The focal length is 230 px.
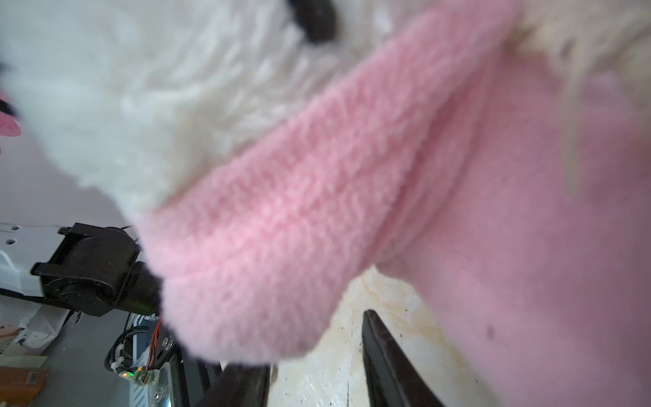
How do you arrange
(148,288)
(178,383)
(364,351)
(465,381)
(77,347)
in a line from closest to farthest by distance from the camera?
(364,351) < (465,381) < (178,383) < (148,288) < (77,347)

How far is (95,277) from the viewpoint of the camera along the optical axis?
0.26 meters

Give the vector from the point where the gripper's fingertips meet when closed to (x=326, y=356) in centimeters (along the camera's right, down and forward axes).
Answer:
(1.0, 8.3, 10.4)

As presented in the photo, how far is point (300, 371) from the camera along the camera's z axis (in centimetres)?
20.3

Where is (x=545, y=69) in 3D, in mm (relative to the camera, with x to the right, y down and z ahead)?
(48, -24, 48)

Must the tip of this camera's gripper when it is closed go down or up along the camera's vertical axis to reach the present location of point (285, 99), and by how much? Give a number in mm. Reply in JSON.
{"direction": "up", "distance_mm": 68}

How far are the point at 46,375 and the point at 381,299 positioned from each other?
68.2cm

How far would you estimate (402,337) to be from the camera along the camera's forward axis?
17.6 cm

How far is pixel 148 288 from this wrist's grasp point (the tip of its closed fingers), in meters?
0.34

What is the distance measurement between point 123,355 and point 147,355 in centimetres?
7.7

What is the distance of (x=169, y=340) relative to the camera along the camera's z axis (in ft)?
0.98

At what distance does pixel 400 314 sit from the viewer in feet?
0.61

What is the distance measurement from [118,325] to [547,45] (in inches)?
23.40

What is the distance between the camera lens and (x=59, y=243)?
0.28 meters

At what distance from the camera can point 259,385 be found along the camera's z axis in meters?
0.07

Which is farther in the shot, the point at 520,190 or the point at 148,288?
the point at 148,288

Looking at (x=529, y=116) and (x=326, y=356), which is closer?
(x=529, y=116)

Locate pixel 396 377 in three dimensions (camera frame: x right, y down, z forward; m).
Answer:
(0.021, 0.046, 0.061)

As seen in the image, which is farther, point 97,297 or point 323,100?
point 97,297

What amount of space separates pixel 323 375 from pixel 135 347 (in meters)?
0.33

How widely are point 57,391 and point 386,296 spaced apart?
59.7cm

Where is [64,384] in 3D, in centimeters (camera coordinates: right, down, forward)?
(-43.7, 31.3, 39.6)

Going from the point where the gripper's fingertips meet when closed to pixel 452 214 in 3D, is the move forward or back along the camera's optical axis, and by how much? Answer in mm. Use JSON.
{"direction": "back", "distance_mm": 39}

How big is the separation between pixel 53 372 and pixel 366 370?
2.240 ft

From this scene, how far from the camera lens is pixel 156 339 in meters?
0.30

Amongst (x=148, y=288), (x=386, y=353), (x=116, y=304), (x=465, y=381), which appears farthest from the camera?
(x=148, y=288)

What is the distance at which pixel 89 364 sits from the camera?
1.275ft
